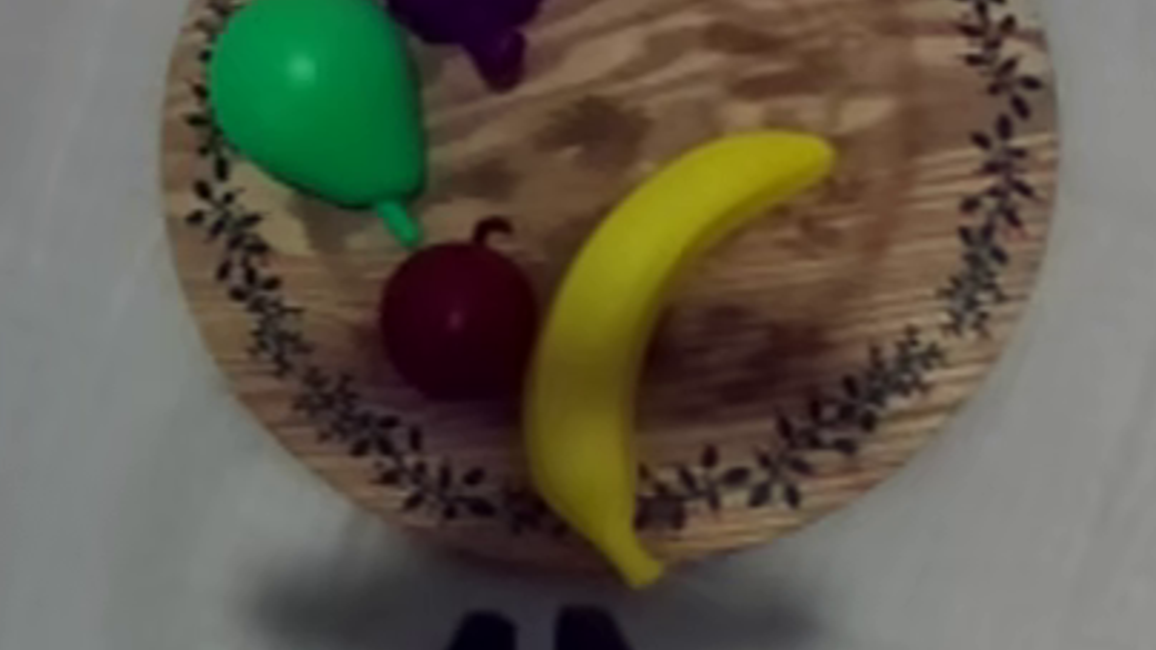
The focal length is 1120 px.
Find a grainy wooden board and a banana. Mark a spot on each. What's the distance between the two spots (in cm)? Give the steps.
Grainy wooden board: pixel (819, 15), depth ~ 35.4 cm
Banana: pixel (748, 170), depth ~ 32.3 cm
Offset in the image plane ~ 7.2 cm
Depth offset = 35.4 - 32.3 = 3.1 cm
Straight-line distance = sqrt(offset in the image plane**2 + depth offset**2) = sqrt(7.2**2 + 3.1**2) = 7.8 cm
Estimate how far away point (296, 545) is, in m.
0.362
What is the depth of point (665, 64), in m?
0.359
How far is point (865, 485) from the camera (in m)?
0.335
